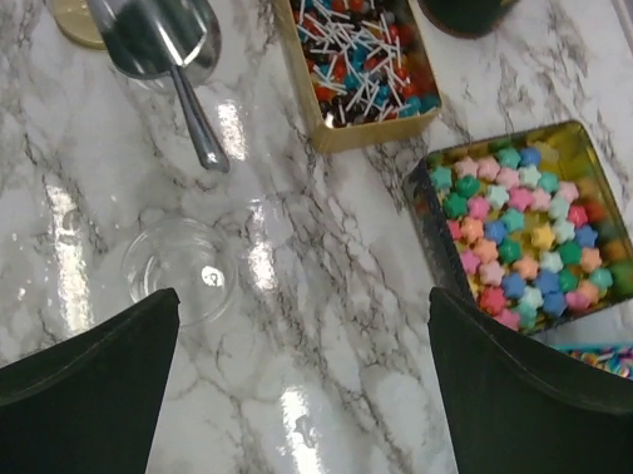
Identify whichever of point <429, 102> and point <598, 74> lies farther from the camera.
point <598, 74>
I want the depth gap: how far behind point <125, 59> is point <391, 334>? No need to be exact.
182 millimeters
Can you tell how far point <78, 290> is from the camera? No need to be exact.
399 millimeters
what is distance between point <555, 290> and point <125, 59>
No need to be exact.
398 millimeters
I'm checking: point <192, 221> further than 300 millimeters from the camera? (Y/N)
Y
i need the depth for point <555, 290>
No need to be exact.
447 millimeters
